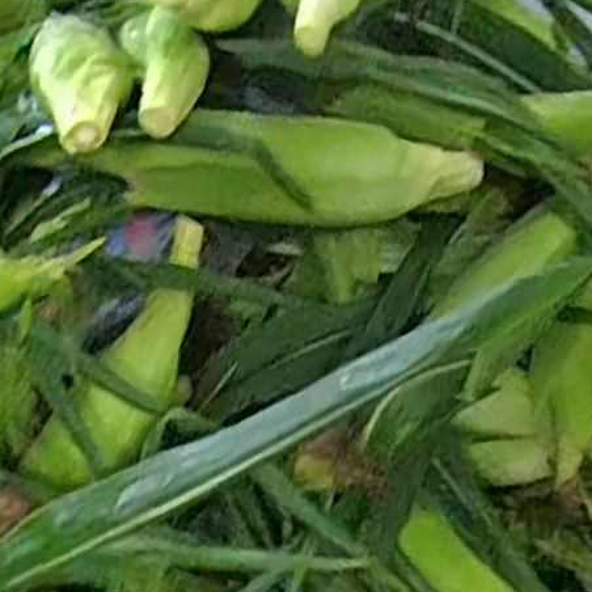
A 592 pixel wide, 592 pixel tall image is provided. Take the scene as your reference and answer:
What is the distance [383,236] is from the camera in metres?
0.63

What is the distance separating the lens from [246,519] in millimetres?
563

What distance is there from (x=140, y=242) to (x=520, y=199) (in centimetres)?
24.4

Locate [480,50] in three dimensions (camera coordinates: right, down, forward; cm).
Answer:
(14.0, -18.6, 71.3)

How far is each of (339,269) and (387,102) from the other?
0.12 m

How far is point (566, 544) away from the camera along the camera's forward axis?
58.4cm

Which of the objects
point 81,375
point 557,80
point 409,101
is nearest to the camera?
point 81,375

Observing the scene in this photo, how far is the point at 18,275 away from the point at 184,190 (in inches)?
5.26

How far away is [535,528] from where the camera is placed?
1.920ft

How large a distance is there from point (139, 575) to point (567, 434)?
277mm

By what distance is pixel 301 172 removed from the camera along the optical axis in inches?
21.77

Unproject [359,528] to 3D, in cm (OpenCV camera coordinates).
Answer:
(3.5, 12.7, 51.2)

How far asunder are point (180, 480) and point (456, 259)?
27.8 cm

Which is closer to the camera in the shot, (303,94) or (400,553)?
(400,553)

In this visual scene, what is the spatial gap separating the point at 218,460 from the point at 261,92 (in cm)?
32.3

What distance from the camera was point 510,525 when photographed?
0.59m

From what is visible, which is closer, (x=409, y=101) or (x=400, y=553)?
(x=400, y=553)

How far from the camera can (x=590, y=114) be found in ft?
2.04

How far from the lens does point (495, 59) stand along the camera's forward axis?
2.324 feet

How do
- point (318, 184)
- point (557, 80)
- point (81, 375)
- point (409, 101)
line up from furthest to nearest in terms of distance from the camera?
point (557, 80), point (409, 101), point (318, 184), point (81, 375)

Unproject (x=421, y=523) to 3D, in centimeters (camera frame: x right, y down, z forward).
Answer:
(6.8, 12.4, 51.3)

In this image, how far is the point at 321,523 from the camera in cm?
48.4
